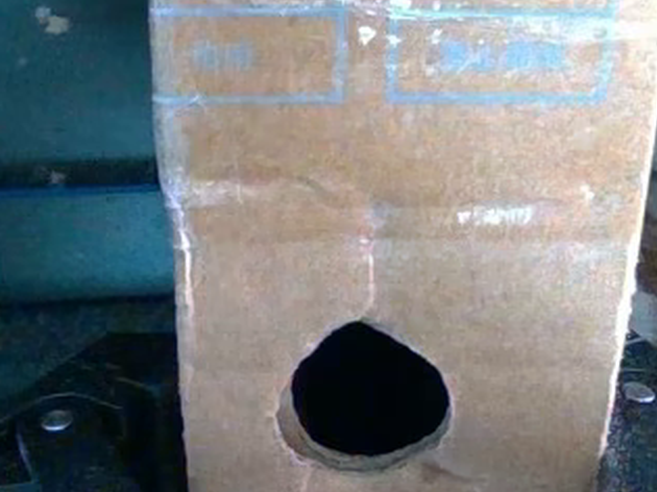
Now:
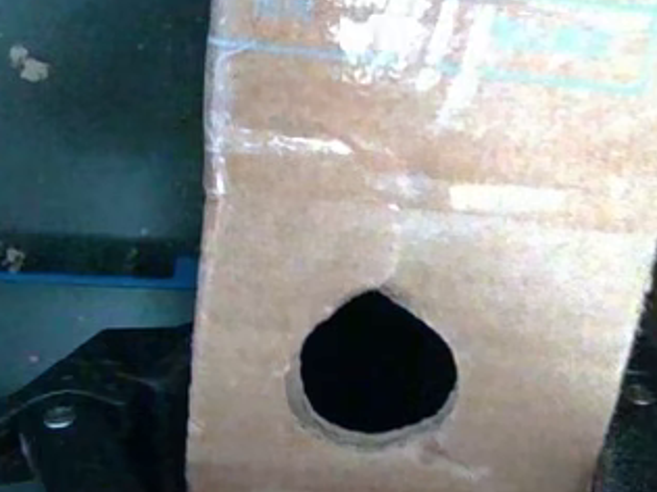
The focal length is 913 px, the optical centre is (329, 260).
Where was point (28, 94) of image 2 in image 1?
[54, 45]
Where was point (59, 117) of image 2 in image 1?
[82, 62]
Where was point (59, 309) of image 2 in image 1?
[99, 216]
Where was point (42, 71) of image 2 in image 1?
[64, 25]
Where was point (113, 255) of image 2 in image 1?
[135, 172]
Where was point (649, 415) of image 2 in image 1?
on the gripper
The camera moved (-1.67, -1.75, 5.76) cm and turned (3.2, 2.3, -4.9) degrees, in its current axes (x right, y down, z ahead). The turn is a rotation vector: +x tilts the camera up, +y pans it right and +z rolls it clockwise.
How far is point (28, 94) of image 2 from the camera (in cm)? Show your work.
In image 1: (54, 45)
Lens distortion: small
Without the rotation = (54, 45) rotated by (-3.2, -2.3, 4.9) degrees = (35, 72)
Shift in y = 72 - 94 = -22 px
Pixels from centre = 72 - 260 = -188 px
Depth = (focal length × move down - pixels from centre × move ahead) / shift = (913 × (-1.75) - (-188) × 5.76) / (-22) = (-1597.75 - (-1082.88)) / (-22) = -514.87 / (-22) = 23.4 cm
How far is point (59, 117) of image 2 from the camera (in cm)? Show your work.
In image 1: (82, 62)
Lens distortion: small
Without the rotation = (82, 62) rotated by (-3.2, -2.3, 4.9) degrees = (61, 91)
Shift in y = 91 - 117 = -26 px
Pixels from centre = 91 - 260 = -169 px
Depth = (focal length × move down - pixels from centre × move ahead) / shift = (913 × (-1.75) - (-169) × 5.76) / (-26) = (-1597.75 - (-973.44)) / (-26) = -624.31 / (-26) = 24.0 cm
